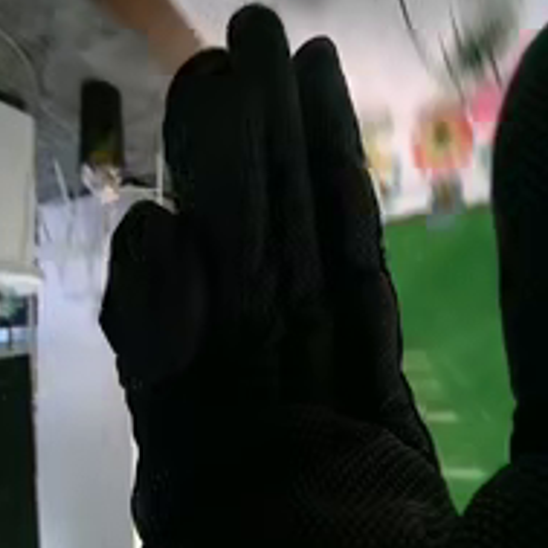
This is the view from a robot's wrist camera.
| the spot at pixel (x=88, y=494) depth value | 2.635m |
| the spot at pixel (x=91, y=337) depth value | 2.689m |
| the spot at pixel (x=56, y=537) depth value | 2.692m |
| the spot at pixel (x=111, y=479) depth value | 2.593m |
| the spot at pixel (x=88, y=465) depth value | 2.648m |
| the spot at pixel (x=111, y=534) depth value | 2.571m |
